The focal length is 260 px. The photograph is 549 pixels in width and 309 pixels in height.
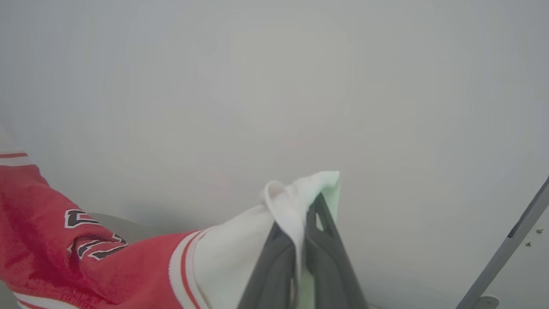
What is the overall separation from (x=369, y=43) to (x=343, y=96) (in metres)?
0.090

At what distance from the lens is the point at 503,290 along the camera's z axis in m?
0.521

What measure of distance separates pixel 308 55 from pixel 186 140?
1.092ft

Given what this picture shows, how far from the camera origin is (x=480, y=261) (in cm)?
48.7

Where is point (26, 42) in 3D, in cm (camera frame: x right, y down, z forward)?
(-57.4, -25.9, 62.1)

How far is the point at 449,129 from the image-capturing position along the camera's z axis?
0.397 m

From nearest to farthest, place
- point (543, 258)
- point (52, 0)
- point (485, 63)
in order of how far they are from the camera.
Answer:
point (485, 63)
point (543, 258)
point (52, 0)

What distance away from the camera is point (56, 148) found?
2.572 ft

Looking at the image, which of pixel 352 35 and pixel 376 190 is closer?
pixel 352 35

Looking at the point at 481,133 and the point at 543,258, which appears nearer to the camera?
the point at 481,133

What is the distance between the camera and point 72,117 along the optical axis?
0.691 meters

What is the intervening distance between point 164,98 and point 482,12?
569 millimetres

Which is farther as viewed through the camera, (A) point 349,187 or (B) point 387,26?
(A) point 349,187

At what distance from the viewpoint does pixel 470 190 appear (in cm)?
43.1

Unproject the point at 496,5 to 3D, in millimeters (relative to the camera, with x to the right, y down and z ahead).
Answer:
(293, -199, 310)

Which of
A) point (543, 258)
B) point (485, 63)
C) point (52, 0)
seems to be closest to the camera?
point (485, 63)

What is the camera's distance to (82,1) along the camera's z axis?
0.519 metres

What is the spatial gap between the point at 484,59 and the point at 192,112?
1.701 ft

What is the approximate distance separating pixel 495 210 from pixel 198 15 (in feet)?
2.064

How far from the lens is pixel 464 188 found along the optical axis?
1.415 feet

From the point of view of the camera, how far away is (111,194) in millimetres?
797

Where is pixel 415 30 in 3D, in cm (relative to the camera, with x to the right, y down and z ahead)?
(20.3, -18.0, 35.6)

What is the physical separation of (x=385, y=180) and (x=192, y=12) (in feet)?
1.506
